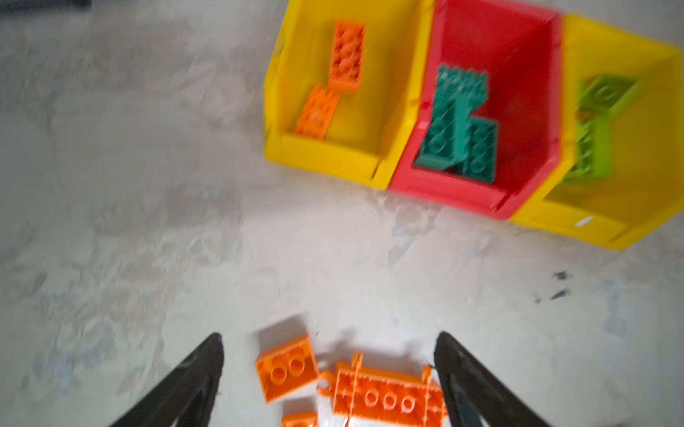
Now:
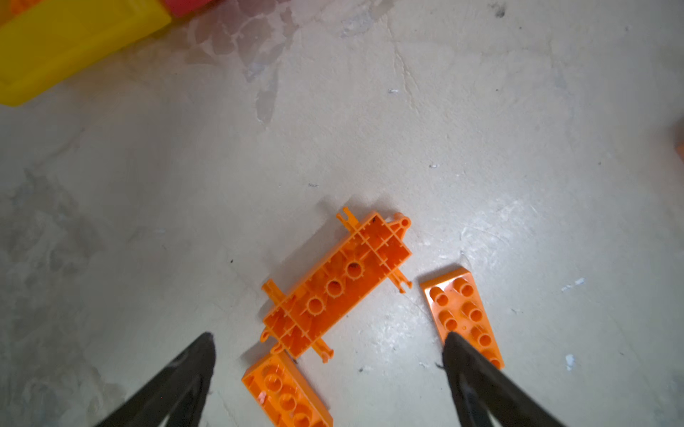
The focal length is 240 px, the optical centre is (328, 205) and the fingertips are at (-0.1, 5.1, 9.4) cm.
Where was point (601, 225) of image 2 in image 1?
out of view
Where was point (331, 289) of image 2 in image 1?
[387, 399]
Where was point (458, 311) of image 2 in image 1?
out of view
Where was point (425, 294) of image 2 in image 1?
out of view
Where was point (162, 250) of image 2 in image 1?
[277, 293]
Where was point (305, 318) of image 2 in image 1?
[359, 398]
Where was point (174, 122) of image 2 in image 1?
[337, 224]
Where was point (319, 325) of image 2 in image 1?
[362, 410]
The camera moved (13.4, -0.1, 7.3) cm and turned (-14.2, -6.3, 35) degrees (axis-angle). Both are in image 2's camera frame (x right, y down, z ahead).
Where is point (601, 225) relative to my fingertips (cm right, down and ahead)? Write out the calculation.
Same point in image 1: out of view, so can't triangulate
Depth by eye ≈ 15.3 cm
Right of the camera = (x − centre x) × depth / focal length = (601 − 328) × 15.3 / 240 = 17.4 cm
Down from the camera = (y − centre y) × depth / focal length = (225 − 205) × 15.3 / 240 = 1.3 cm
Offset = (right, down, depth) − fingertips = (17.4, 1.3, 15.3) − (-0.1, 5.1, 9.4) = (17.5, -3.8, 5.9) cm
Between the fingers? no
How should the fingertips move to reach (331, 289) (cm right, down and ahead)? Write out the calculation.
Same point in image 1: (387, 399)
Lens distortion: small
Corrected for the turn = (387, 399) rotated by (14.2, 6.3, -35) degrees = (483, 258)
Parallax in x = 483 − 331 = 152 px
Pixels from centre = 483 − 328 = 155 px
Depth = (focal length × move right − pixels from centre × move ahead) / parallax = (240 × 13.4 − 155 × 7.3) / 152 = (3216 − 1131.5) / 152 = 2084.5 / 152 = 13.7 cm
Right of the camera ≈ 0.1 cm
Down from the camera ≈ 4.5 cm
Offset = (right, down, depth) − fingertips = (0.1, 4.5, 13.7) − (-0.1, 5.1, 9.4) = (0.2, -0.6, 4.3) cm
Between the fingers? no
